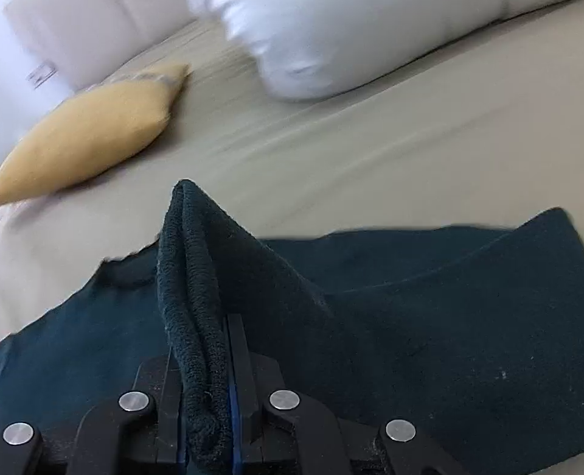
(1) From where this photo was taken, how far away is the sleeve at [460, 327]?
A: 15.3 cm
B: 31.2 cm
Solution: A
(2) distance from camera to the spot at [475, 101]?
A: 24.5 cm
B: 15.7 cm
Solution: A
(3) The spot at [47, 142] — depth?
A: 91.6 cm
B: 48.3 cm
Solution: B
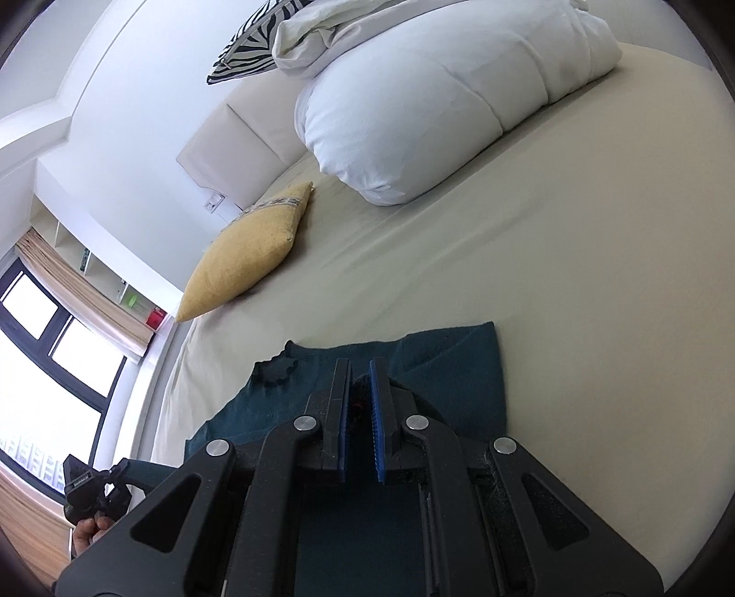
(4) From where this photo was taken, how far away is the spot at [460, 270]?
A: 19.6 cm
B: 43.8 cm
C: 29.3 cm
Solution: C
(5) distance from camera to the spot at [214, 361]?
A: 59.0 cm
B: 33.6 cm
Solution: A
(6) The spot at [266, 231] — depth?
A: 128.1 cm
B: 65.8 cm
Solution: B
